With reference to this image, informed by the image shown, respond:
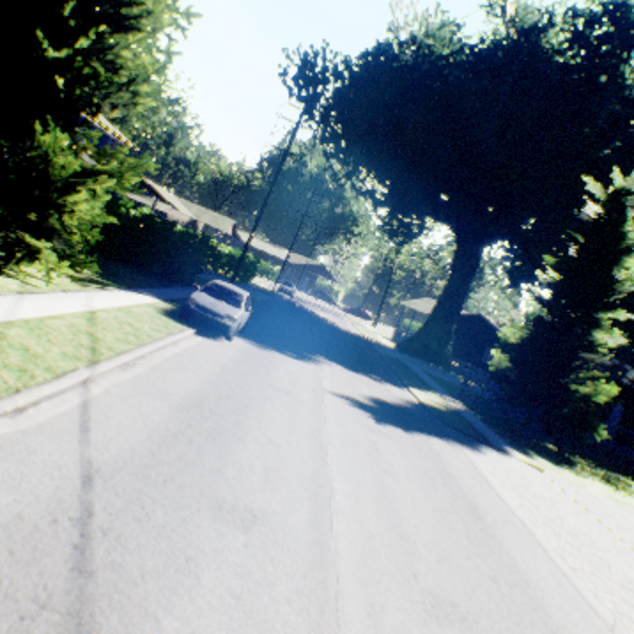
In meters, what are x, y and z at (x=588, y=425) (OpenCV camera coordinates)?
(12.44, 4.78, 27.24)

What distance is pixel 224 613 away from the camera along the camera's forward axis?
5243 mm

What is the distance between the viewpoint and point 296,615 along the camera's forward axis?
18.8ft

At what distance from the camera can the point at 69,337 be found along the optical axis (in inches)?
437

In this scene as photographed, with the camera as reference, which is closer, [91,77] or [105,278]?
[91,77]

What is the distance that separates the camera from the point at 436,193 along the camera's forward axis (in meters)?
49.3

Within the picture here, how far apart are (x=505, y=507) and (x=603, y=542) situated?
2560 millimetres

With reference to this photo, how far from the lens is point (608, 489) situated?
22870mm

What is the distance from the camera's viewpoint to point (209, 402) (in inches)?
444

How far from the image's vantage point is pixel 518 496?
14600mm

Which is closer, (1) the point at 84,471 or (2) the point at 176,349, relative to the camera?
(1) the point at 84,471

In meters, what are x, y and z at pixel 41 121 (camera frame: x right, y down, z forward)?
(-8.46, -6.05, 16.51)

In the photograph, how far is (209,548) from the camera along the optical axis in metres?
6.18

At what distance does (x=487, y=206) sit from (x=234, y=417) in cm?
4092

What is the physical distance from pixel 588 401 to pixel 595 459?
6.73 metres

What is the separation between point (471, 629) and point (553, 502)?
9825 mm

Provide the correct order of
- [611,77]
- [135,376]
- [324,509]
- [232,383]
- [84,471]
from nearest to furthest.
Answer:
[84,471] < [324,509] < [135,376] < [232,383] < [611,77]

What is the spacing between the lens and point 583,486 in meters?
21.1

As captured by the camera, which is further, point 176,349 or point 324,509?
point 176,349

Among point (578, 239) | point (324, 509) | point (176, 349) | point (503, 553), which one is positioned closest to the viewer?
point (324, 509)

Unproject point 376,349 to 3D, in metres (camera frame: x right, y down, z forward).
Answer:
(4.33, 2.14, 42.74)

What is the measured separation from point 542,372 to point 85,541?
23698 mm

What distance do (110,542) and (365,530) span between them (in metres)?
4.05
